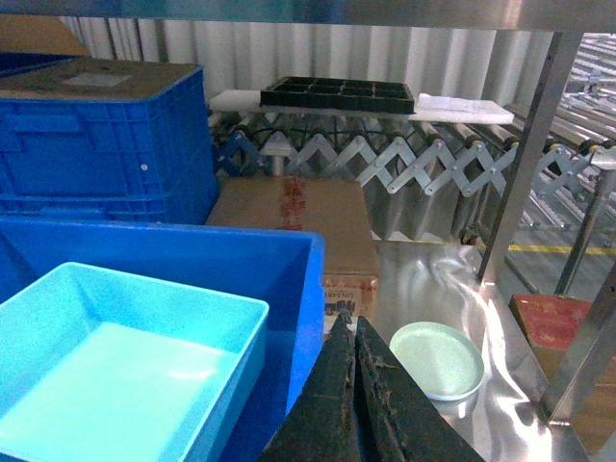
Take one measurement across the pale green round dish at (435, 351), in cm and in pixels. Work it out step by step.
Real span ≈ 17.9 cm
Edges: (413, 323), (469, 394)
Span in pixels = √((469 − 413)² + (394 − 323)²) = 90 px
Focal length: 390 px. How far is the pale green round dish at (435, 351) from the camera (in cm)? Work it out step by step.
Distance = focal length × real span ÷ span in pixels = 390 × 17.9 ÷ 90 = 77.6 cm
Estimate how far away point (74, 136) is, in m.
0.608
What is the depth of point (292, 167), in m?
1.113
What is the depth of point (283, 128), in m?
1.116
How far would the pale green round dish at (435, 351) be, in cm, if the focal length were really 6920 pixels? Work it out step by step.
Distance = focal length × real span ÷ span in pixels = 6920 × 17.9 ÷ 90 = 1376.3 cm
